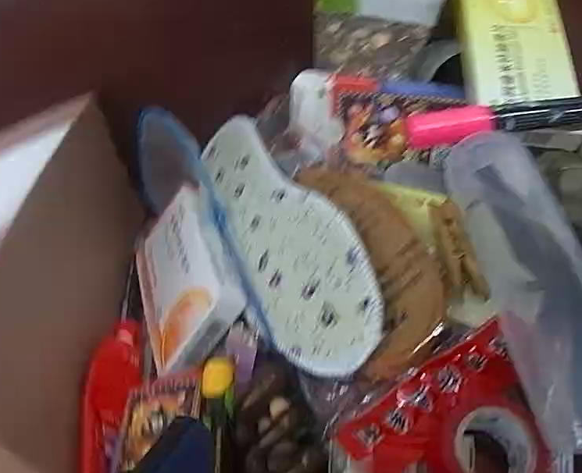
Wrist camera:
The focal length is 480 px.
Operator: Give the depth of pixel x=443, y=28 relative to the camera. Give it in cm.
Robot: 30.1 centimetres from the camera.
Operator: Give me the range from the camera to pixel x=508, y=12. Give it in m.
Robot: Around 0.269 metres.
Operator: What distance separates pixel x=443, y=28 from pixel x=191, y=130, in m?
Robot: Close to 0.214 metres.
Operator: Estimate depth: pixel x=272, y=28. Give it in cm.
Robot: Its depth is about 35.0 centimetres.
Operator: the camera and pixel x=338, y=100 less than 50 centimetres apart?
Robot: Yes.
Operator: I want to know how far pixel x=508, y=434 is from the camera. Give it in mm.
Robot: Estimated at 161 millimetres.
